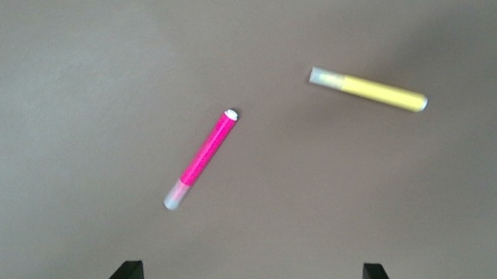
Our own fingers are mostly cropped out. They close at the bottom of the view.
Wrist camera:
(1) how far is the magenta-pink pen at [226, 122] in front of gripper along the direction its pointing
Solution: 0.242m.
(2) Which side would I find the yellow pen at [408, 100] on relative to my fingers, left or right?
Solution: Right.
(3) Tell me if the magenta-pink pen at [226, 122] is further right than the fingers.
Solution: No.
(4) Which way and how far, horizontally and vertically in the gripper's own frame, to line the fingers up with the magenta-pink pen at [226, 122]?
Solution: Left: 0.045m; up: 0.049m.
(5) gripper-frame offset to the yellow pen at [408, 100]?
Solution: Right: 0.153m; up: 0.072m; forward: 0.253m.
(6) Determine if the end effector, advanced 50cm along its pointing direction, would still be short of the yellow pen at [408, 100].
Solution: No.
